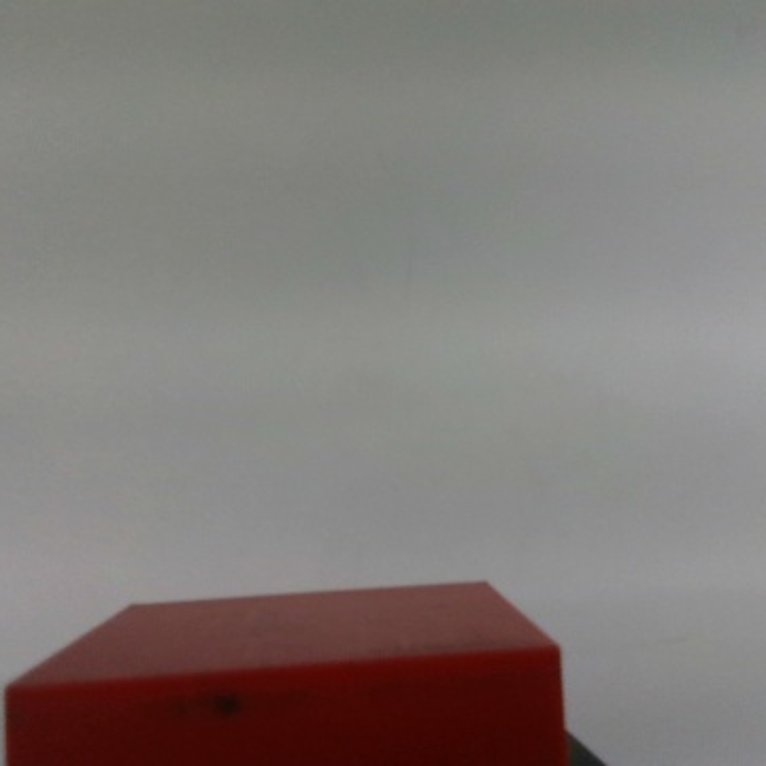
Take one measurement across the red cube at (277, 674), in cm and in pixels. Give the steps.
True size ≈ 7.4 cm
Edge pixels: (26, 674), (560, 674)
Apparent size = 560 - 26 = 534 px
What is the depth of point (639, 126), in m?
0.19
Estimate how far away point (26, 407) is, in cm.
19.8
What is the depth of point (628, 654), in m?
0.19
